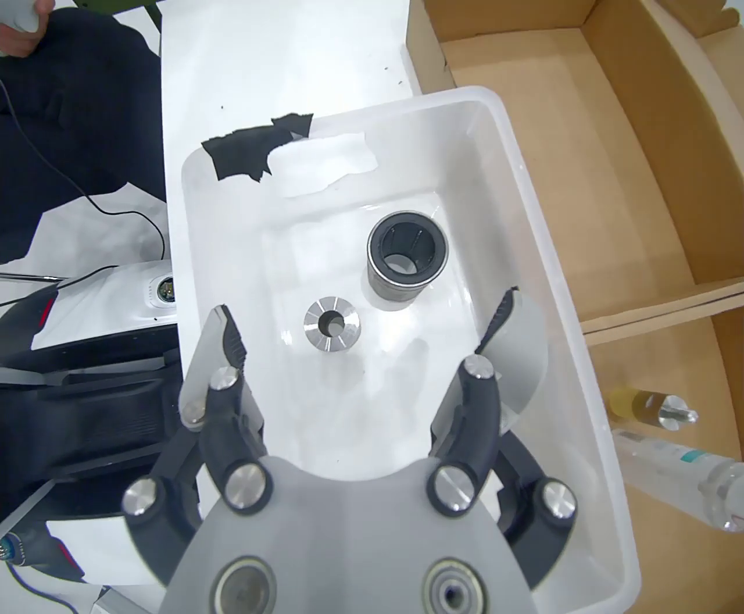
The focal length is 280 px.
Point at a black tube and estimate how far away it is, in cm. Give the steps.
Position in the image: (401, 284)
Edges: (376, 225), (429, 283)
Size in pixels = sqrt((429 - 376)^2 + (283 - 225)^2) = 79 px
True size ≈ 5.0 cm
Depth = focal length * true size / size in pixels = 280 * 5.0 / 79 = 17.7 cm
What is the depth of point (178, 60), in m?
0.293
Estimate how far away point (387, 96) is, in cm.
27.3
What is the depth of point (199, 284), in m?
0.155
